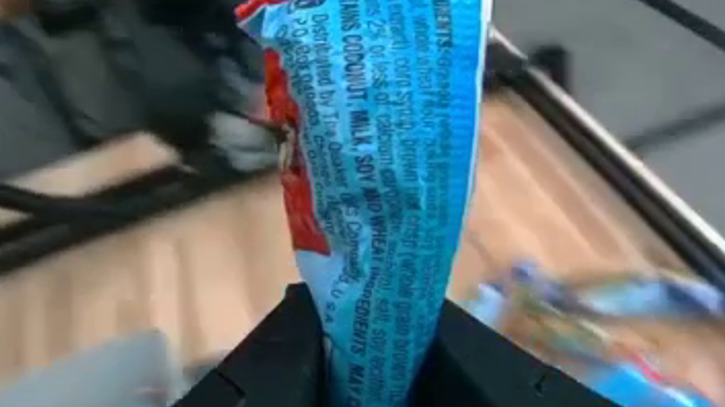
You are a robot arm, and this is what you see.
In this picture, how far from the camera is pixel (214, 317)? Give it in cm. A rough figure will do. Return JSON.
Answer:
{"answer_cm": 63}
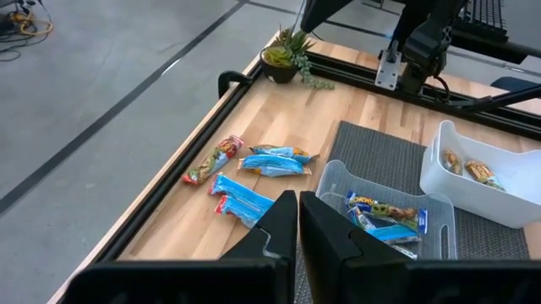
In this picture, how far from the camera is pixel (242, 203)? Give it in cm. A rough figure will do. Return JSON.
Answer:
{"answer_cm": 44}
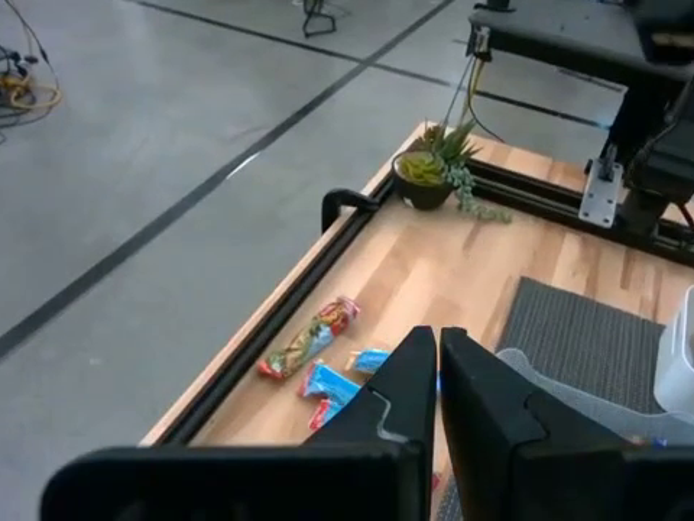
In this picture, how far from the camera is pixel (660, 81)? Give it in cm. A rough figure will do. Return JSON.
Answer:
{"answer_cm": 78}
